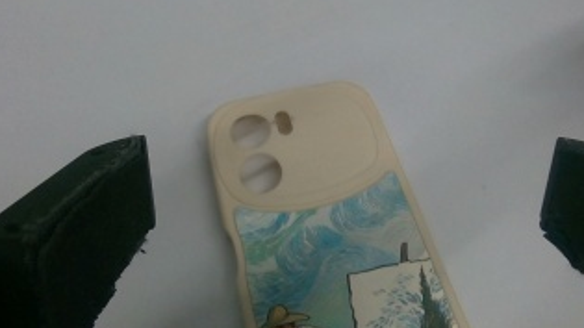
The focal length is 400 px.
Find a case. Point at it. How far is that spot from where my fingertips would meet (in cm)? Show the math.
Where the fingertips would meet: at (345, 151), depth ~ 11.4 cm
Case: at (327, 208), depth ~ 17.0 cm
Ahead = object depth - fingertip depth = 17.0 - 11.4 = 5.6 cm
Right of the fingertips ~ -0.3 cm
Down from the fingertips ~ 2.8 cm
Total distance = sqrt(ahead**2 + right**2 + down**2) = sqrt(5.6**2 + (-0.3)**2 + 2.8**2) = 6.3 cm
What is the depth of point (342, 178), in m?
0.178
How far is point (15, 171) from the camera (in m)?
0.178
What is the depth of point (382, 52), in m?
0.230
